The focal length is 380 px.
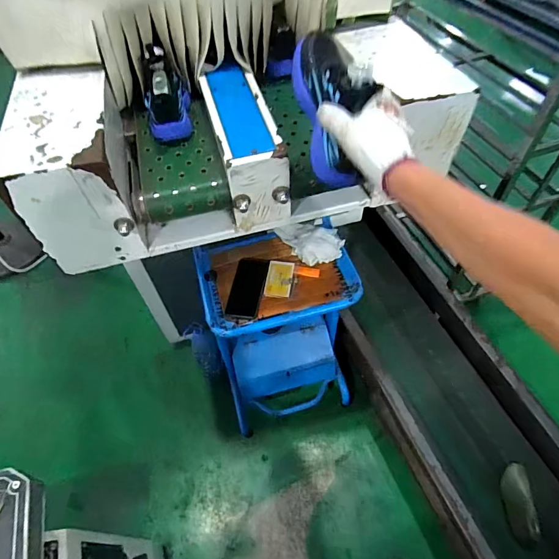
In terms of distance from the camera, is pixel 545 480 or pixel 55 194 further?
pixel 545 480

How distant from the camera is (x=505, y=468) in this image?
1047 mm

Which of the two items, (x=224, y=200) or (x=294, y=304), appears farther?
(x=294, y=304)

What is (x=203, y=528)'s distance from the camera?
113.2cm

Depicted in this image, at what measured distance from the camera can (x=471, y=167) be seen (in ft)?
4.212

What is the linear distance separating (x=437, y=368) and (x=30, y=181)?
4.083ft

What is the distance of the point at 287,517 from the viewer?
1.143 m

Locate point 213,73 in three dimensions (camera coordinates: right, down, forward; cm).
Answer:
(-12.7, -39.6, 73.8)

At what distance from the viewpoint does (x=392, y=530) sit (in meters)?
1.146

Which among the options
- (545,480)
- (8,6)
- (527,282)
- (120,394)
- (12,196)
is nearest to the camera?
(527,282)

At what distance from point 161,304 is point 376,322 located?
0.763 metres

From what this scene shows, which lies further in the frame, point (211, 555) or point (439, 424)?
point (439, 424)

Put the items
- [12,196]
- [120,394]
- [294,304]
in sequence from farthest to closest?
[120,394]
[294,304]
[12,196]

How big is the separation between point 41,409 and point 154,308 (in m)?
0.614

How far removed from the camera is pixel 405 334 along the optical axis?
53.90 inches

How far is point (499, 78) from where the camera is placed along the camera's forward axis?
118.6 cm

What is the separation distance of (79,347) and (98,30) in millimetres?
1186

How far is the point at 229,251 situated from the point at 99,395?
83.3 centimetres

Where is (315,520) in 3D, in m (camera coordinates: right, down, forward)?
(0.109, 0.724, 1.151)

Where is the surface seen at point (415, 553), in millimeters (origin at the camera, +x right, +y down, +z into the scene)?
(394, 795, 1110)

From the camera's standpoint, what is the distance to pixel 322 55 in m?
0.496

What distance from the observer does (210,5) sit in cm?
67.0

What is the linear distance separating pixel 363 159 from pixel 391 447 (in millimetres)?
1121
